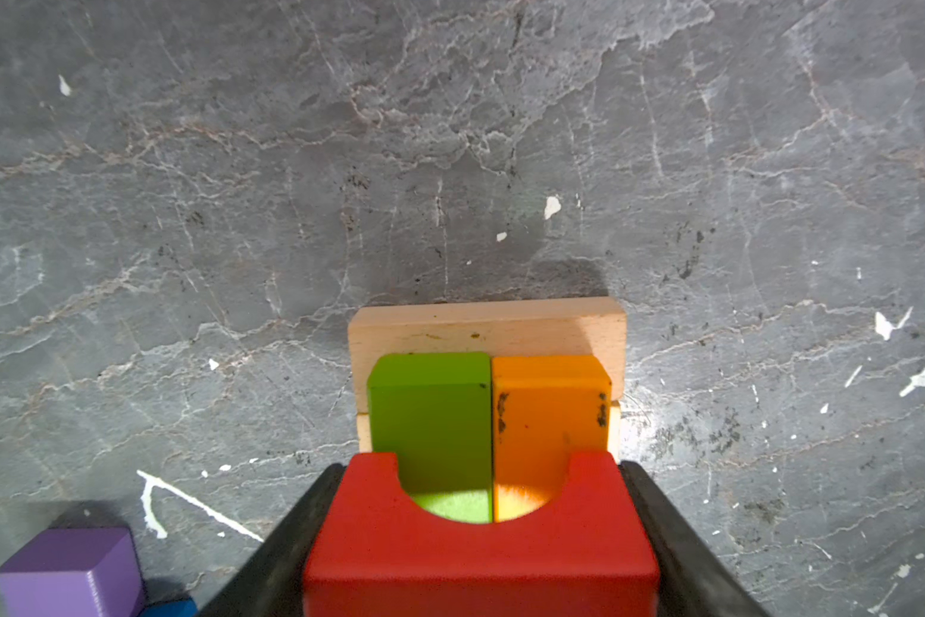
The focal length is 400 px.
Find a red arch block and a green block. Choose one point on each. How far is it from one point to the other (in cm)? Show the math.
Red arch block: at (555, 573), depth ≈ 6.6 cm
Green block: at (428, 392), depth ≈ 9.5 cm
Difference across the image ≈ 3.1 cm
Depth difference = 9.5 - 6.6 = 2.9 cm
Straight-line distance = sqrt(difference across the image^2 + depth difference^2) = sqrt(3.1^2 + 2.9^2) = 4.2 cm
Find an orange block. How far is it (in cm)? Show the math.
Position in the image: (551, 392)
Opposite edges: (493, 439), (608, 437)
Apparent span = sqrt((608 - 493)^2 + (439 - 437)^2) = 115 px
Actual span ≈ 2.8 cm
Distance from the camera = focal length * actual span / apparent span = 400 * 2.8 / 115 = 9.7 cm
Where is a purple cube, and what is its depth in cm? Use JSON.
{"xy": [71, 585], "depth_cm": 12.2}
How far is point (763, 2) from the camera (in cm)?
10.5
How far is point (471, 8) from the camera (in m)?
0.10
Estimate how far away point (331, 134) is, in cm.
10.9
